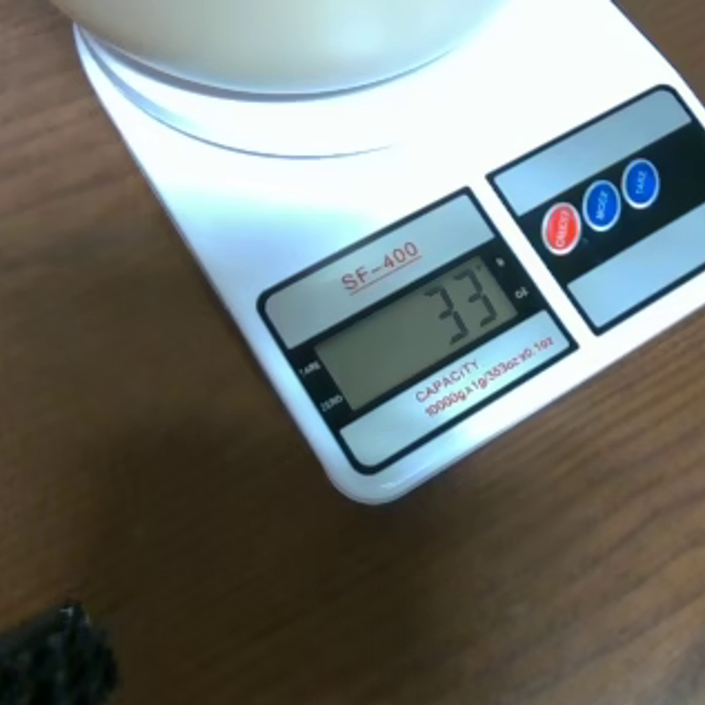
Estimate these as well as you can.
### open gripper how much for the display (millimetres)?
19 millimeters

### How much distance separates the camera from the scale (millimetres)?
197 millimeters

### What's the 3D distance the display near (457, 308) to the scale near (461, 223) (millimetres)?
25 millimeters

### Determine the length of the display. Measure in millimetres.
51 millimeters

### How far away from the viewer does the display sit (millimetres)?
191 millimeters

